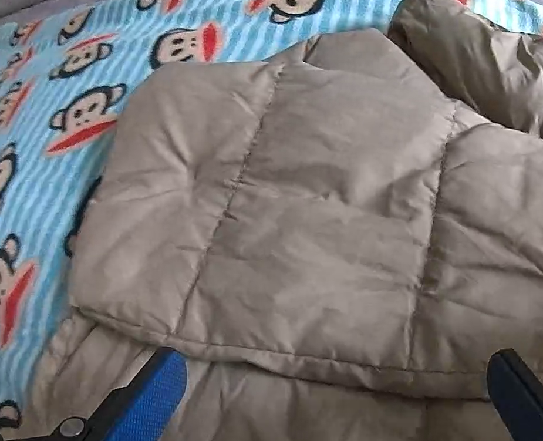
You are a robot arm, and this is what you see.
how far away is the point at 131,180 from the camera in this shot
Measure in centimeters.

~18.8 centimeters

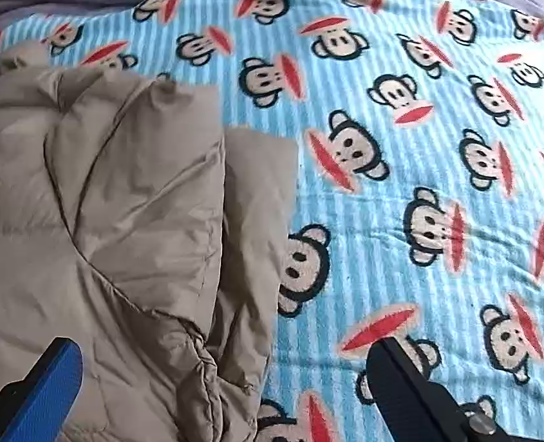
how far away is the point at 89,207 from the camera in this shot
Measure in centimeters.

~21.7 centimeters

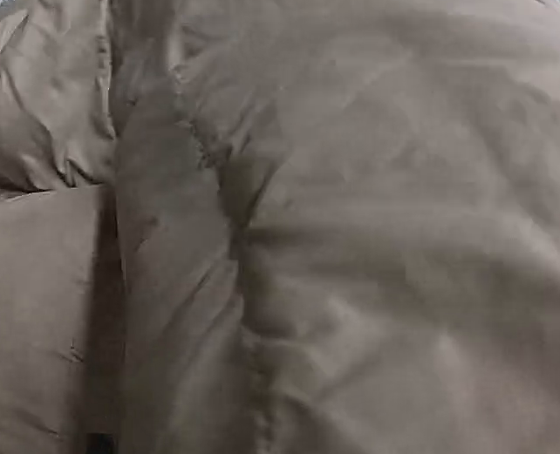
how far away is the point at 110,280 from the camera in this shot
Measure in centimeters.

~14.4 centimeters

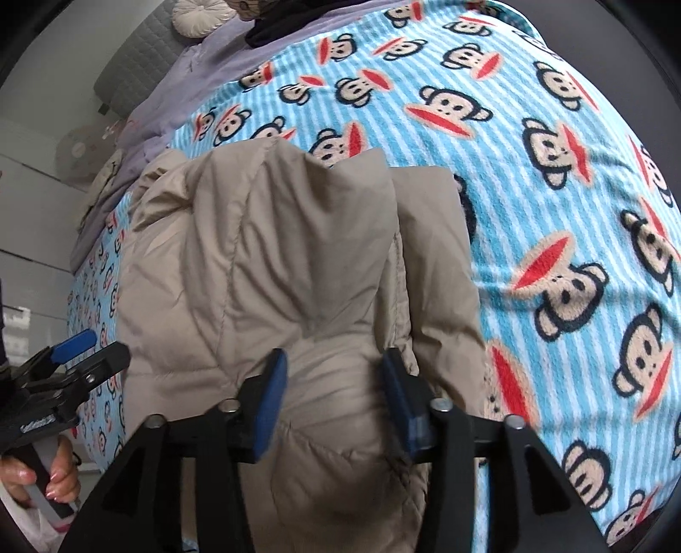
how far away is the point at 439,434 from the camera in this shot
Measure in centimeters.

~6.2 centimeters

